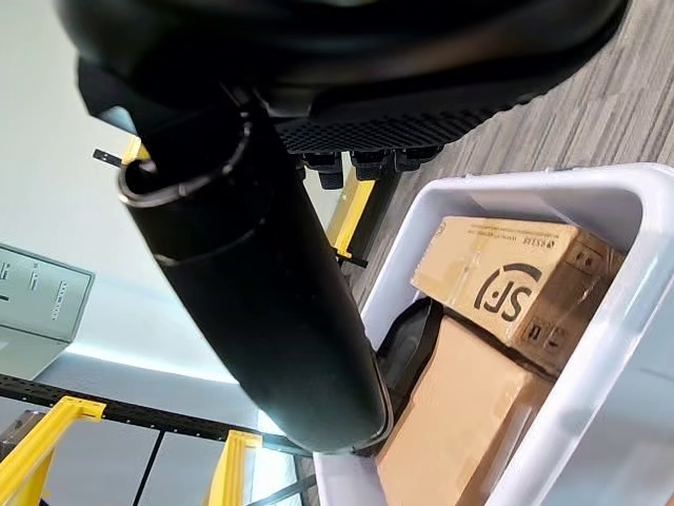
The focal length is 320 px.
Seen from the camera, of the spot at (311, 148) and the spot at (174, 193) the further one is the spot at (311, 148).
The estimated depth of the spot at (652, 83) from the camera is 707 mm.
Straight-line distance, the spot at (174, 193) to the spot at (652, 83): 1070 mm.
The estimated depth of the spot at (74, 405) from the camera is 794 mm.
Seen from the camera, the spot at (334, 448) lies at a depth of 84 mm.
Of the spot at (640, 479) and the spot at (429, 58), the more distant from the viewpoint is the spot at (640, 479).
